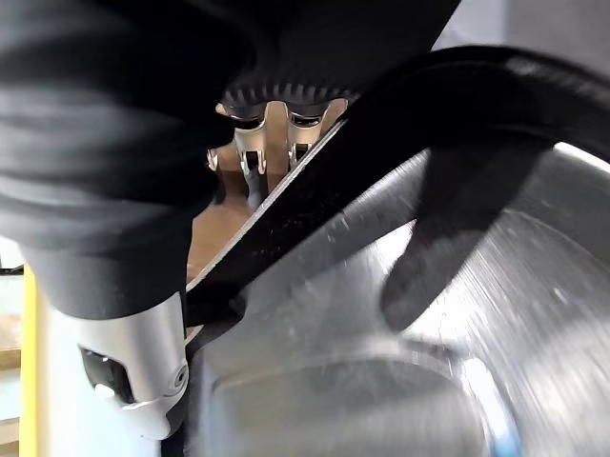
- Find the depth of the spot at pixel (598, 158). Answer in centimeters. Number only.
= 8.5
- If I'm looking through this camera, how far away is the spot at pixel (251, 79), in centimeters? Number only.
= 6.7
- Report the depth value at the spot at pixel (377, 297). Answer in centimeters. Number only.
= 12.2
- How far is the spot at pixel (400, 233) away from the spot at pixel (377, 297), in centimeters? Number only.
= 2.7
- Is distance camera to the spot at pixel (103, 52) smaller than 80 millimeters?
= Yes.
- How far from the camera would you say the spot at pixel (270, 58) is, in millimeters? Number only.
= 62
